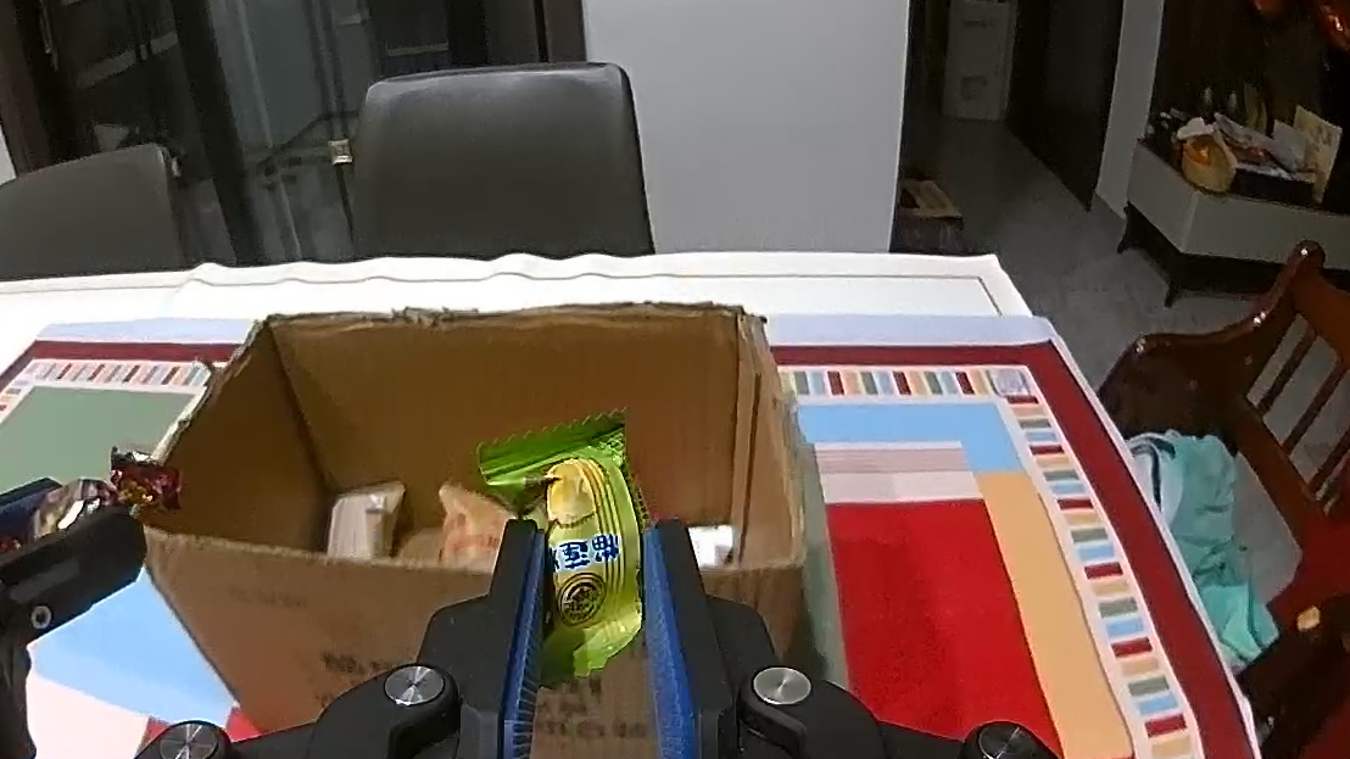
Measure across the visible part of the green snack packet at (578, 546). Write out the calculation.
Actual span ≈ 3.9 cm
Opposite edges: (546, 430), (609, 658)
Apparent span = √((609 − 546)² + (658 − 430)²) = 237 px
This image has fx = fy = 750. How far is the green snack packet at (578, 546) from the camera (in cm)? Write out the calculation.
Distance = focal length × actual span / apparent span = 750 × 3.9 / 237 = 12.3 cm
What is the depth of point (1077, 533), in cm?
36.5
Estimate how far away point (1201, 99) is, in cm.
172.7
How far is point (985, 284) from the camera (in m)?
0.603
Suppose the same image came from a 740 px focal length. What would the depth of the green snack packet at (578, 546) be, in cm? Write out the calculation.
Distance = focal length × actual span / apparent span = 740 × 3.9 / 237 = 12.2 cm
